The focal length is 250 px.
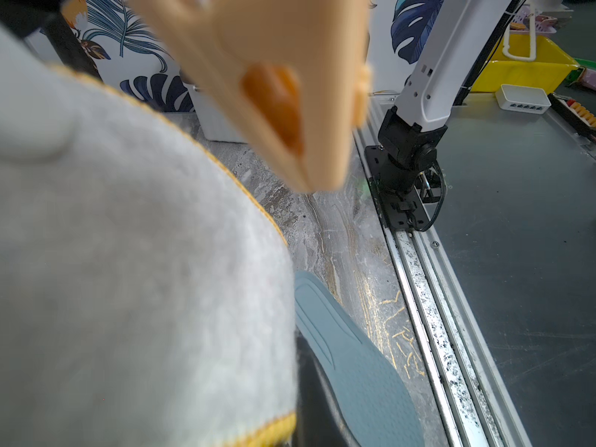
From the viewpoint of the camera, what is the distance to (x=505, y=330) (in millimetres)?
365

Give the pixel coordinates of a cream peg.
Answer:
[275, 89]

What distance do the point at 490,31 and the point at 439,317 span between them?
0.341 meters

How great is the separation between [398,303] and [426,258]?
93 mm

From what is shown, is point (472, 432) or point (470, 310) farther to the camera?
point (470, 310)

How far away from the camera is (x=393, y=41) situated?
57.3 centimetres

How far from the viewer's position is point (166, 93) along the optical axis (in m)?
0.622

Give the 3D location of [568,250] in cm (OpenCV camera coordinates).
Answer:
(45.3, 4.2, 43.6)

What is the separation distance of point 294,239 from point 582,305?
43.7 cm

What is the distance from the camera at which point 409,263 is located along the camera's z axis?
0.414 metres

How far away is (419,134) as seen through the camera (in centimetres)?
36.4

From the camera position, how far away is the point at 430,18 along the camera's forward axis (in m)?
0.542

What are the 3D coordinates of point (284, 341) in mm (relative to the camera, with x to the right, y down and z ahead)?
(-4, 34, 79)

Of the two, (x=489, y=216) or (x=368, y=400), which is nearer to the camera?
(x=368, y=400)

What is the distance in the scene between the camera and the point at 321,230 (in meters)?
0.440

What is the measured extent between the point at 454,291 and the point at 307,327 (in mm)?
229

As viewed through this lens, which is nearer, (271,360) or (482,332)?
(271,360)

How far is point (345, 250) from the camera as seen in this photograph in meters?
0.423
